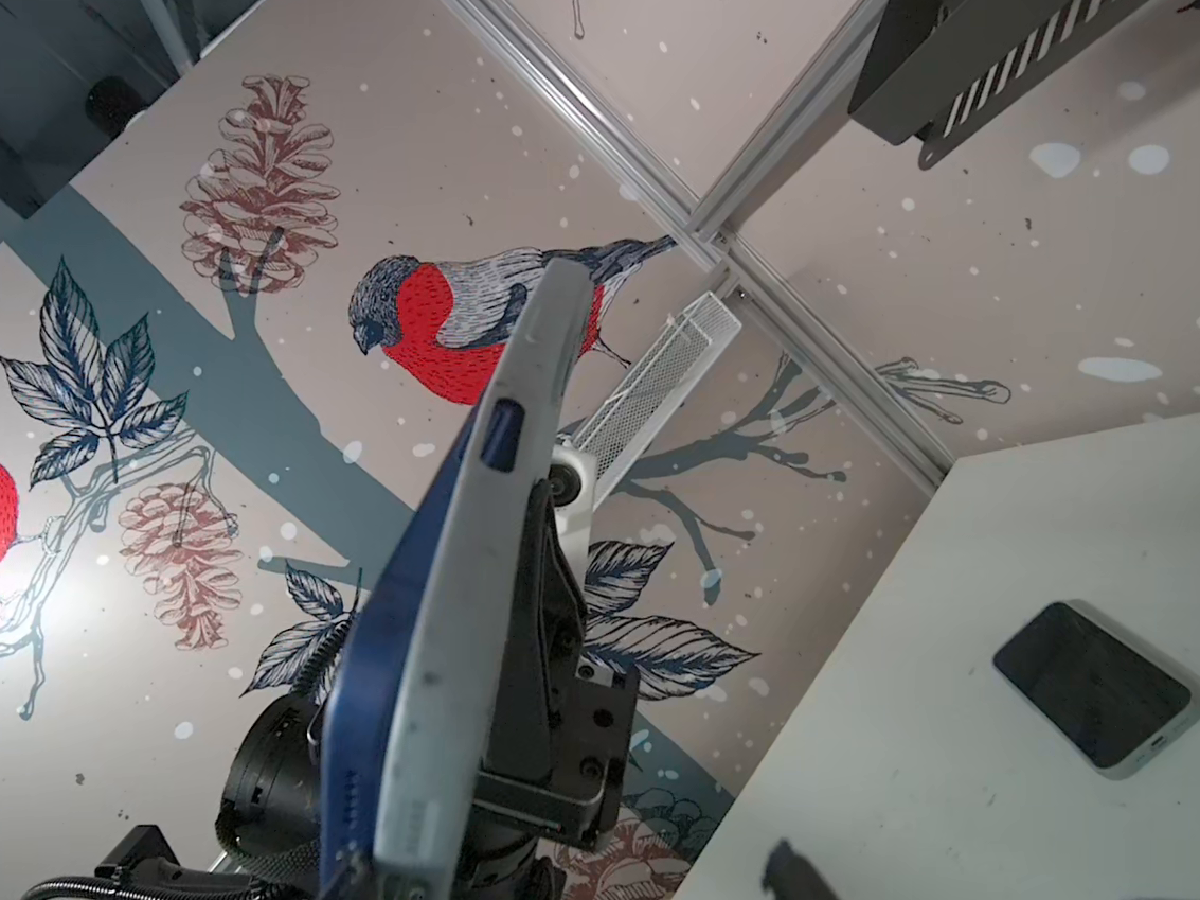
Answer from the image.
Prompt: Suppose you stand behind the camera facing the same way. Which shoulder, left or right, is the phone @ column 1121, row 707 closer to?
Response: right

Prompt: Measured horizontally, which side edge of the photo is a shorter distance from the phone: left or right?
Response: right

